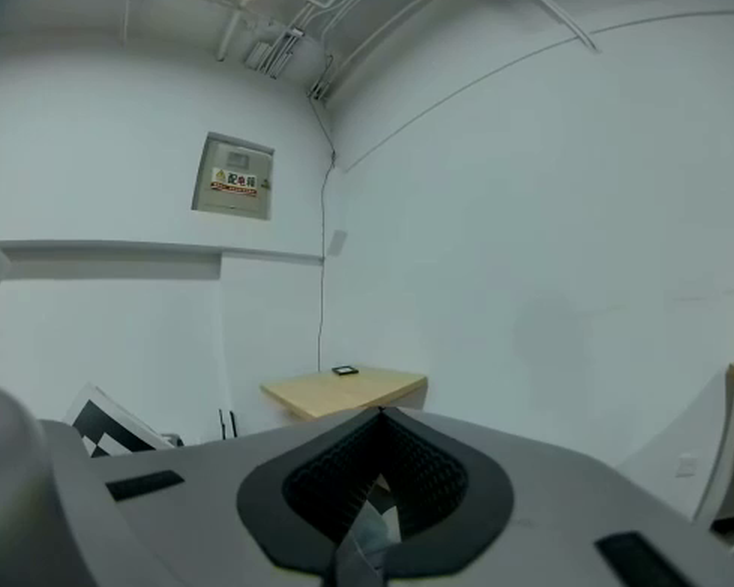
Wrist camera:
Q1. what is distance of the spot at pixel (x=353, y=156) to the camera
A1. I'd say 1362 millimeters.

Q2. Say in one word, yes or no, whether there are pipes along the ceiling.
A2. Yes

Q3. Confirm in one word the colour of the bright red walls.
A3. White

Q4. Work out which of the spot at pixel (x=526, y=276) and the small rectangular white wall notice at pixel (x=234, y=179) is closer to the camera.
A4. The spot at pixel (x=526, y=276) is closer.

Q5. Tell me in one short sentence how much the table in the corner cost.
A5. I can't tell the table's price from the photo.

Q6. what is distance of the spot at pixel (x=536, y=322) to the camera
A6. About 633 millimeters from the camera.

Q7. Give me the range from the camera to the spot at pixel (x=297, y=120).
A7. Around 1382 millimeters.

